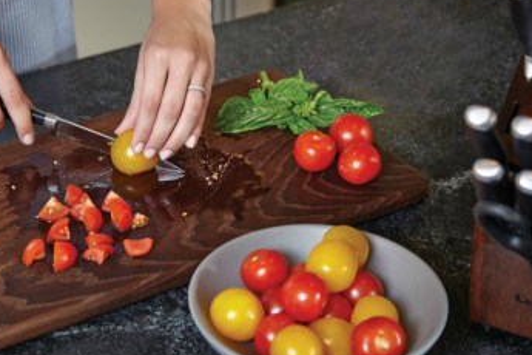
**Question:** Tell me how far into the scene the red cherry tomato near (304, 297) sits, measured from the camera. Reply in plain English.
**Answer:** Roughly 108.7 cm from the viewpoint.

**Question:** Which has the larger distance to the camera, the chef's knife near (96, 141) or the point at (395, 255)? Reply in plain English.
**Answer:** Farther: the chef's knife near (96, 141)

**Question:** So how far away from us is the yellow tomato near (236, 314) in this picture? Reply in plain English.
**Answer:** 108.6 cm, roughly.

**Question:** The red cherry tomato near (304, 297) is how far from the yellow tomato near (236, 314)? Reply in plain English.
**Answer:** Approximately 4.8 cm.

